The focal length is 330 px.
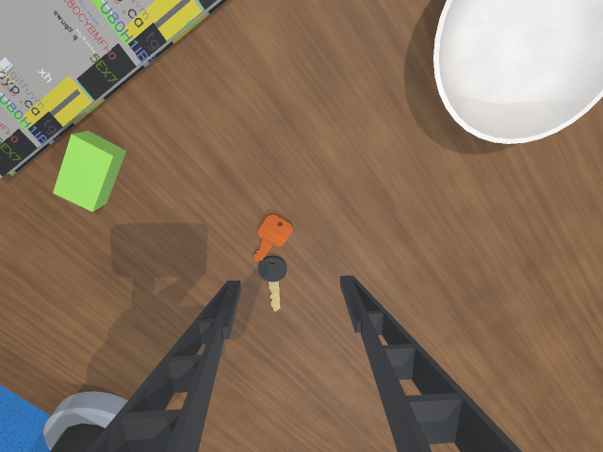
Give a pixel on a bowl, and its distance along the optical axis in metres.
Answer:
(519, 65), 0.201 metres

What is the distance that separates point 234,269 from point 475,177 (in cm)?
19.2

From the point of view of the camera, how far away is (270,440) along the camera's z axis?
341mm

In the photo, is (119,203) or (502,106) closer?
(502,106)

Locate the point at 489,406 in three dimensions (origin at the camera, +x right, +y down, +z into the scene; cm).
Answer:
(18.7, 18.0, 32.6)

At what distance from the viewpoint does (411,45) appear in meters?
0.20

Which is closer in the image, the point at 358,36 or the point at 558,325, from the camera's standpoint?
the point at 358,36

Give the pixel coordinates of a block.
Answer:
(89, 170)

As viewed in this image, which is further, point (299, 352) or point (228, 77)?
point (299, 352)

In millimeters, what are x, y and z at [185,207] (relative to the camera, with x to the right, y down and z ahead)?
(-85, -13, 238)

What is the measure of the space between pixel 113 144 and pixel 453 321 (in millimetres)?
299

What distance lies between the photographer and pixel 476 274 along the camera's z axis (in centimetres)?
26.5

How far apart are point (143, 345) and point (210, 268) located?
0.10m

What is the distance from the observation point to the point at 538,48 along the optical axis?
197 mm

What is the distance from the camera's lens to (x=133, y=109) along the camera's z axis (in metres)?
0.21

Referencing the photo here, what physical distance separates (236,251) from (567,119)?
0.23 m

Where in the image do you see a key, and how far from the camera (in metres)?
(273,277), 0.259 metres

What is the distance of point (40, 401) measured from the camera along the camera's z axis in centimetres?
31.3

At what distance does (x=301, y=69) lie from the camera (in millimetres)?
204

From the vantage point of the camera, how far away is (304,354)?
29.5 cm
